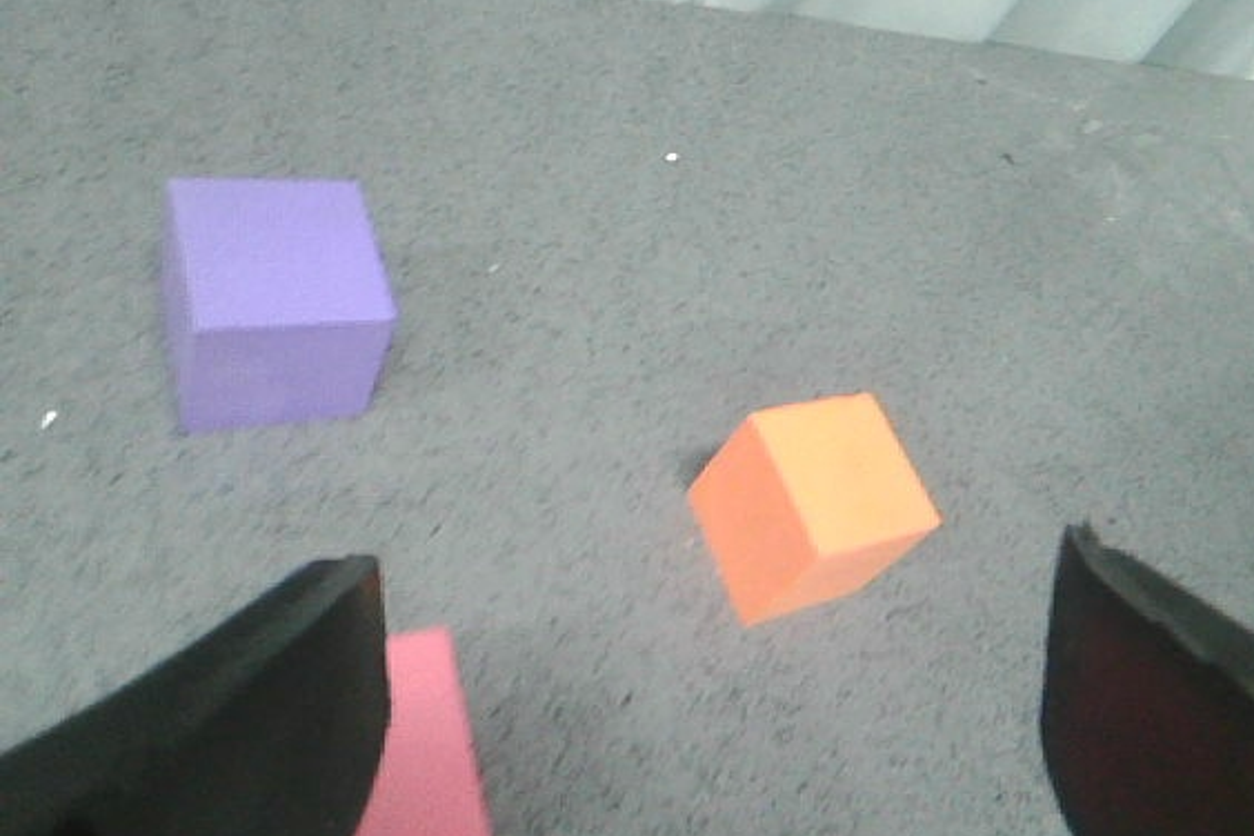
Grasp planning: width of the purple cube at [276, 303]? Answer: 3.0 inches
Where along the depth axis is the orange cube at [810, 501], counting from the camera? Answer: 15.0 inches
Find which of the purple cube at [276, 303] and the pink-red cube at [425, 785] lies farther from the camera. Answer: The purple cube
